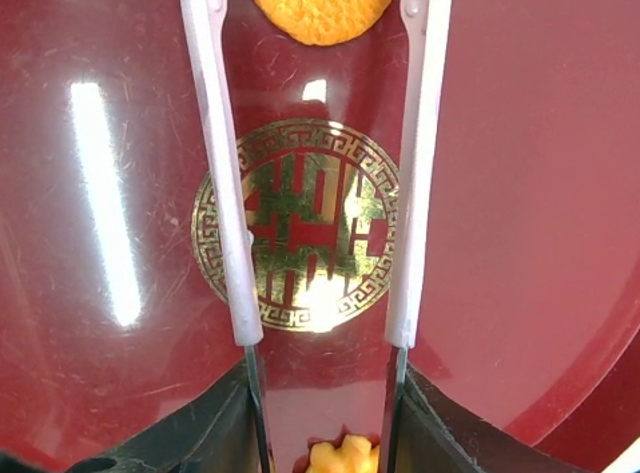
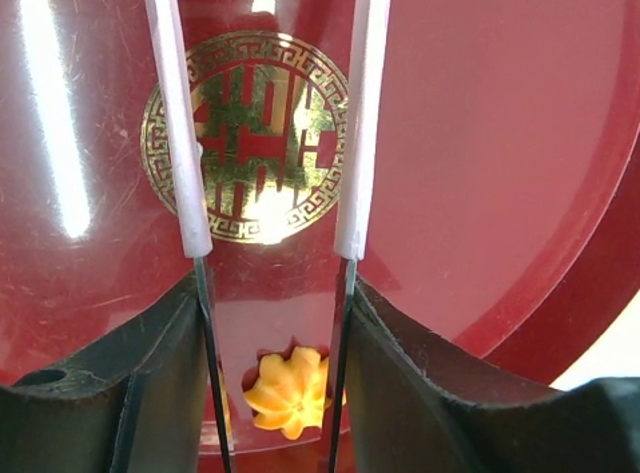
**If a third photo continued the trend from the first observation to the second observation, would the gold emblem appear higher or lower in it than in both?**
Higher.

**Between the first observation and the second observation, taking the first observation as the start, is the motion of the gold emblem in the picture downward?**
No.

